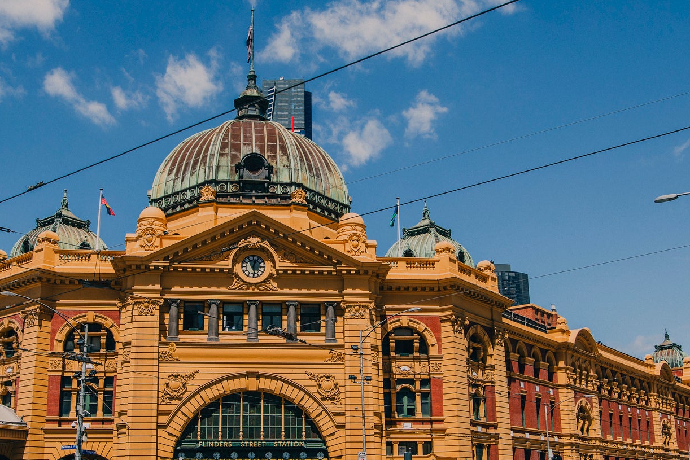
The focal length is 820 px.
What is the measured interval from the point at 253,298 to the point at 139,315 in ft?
20.9

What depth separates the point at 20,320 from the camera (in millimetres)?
48001

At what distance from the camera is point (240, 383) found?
44.7m

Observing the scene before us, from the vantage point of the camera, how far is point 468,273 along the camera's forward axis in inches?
2126

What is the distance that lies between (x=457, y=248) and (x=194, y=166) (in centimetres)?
1989

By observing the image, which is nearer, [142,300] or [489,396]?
[142,300]

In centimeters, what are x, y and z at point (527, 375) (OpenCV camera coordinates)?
(1337, 1068, 5977)

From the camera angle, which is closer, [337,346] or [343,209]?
[337,346]

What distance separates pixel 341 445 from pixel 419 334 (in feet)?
30.0

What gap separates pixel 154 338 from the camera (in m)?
44.3

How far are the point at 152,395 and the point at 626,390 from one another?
158 feet

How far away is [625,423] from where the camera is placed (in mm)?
73161

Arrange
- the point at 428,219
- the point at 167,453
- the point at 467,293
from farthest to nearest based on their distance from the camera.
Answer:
the point at 428,219 → the point at 467,293 → the point at 167,453

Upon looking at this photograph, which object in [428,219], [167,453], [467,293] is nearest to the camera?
[167,453]

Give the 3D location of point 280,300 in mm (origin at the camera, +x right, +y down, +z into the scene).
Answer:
(-3710, 4060, 46813)

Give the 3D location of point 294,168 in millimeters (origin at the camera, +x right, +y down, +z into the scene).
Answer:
(-3267, -3923, 53290)

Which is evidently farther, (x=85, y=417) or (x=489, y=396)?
(x=489, y=396)

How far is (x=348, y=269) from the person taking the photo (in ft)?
156

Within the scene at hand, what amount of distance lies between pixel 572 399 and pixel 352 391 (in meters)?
26.3

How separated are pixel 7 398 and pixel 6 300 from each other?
234 inches

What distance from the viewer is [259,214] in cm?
4630

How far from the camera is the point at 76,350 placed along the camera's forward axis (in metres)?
46.3

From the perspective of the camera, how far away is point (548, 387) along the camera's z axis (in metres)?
62.7
